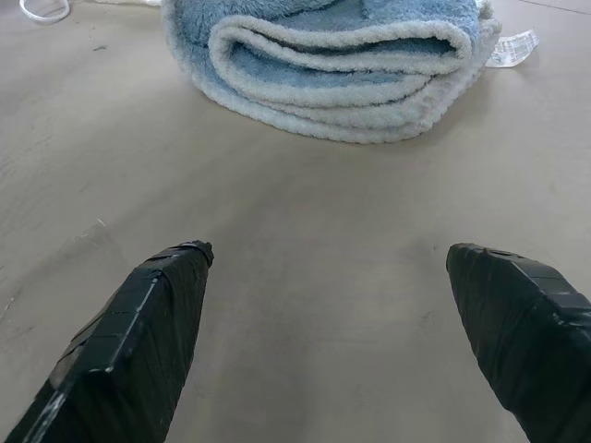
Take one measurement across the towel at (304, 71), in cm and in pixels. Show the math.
Physical span ≈ 13.3 cm
Opposite edges: (187, 71), (480, 71)
Span in pixels = 480 - 187 = 293 px
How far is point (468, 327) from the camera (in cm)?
8.8
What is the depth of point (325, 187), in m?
0.147
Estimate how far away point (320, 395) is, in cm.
9.8
